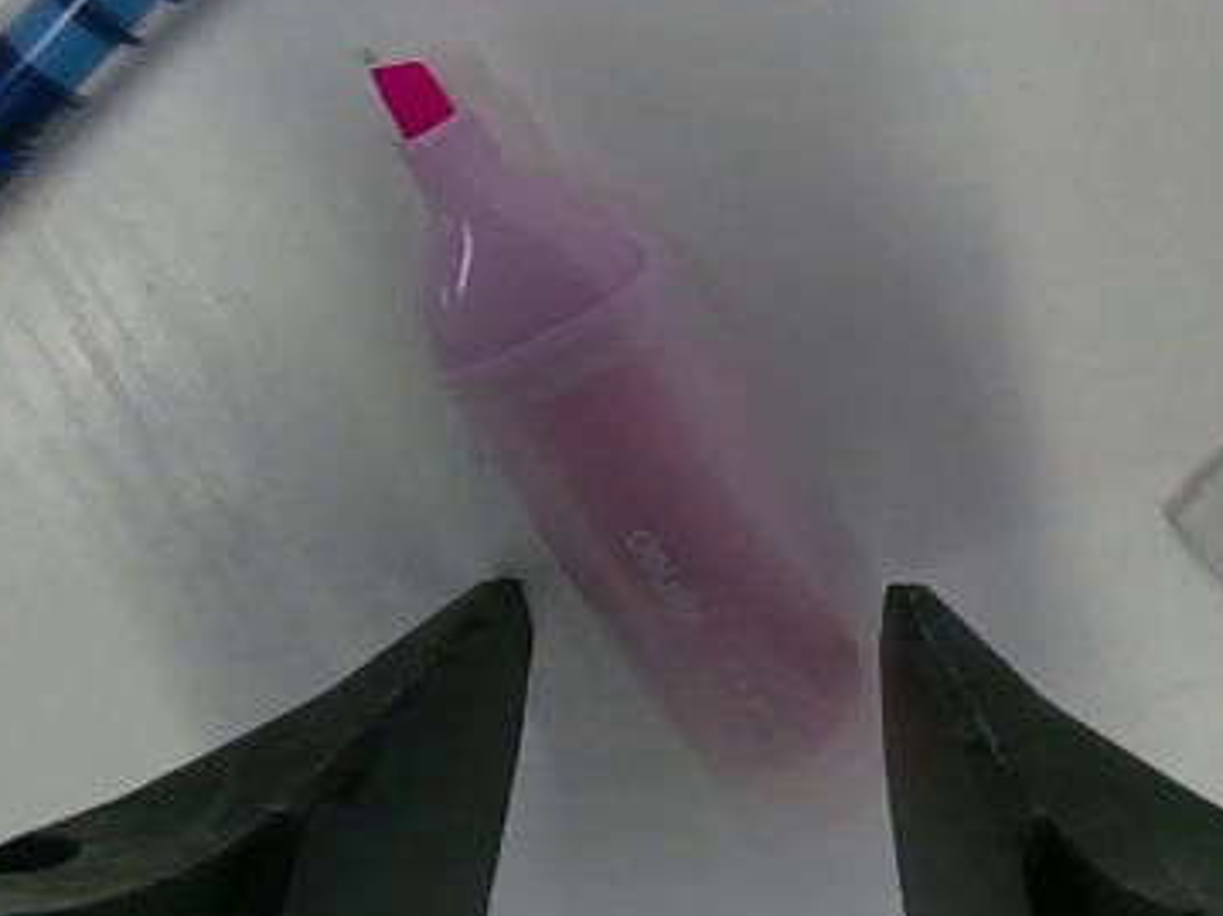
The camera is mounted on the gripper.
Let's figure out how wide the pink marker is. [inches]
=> 1.0in
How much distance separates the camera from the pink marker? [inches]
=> 5.1in
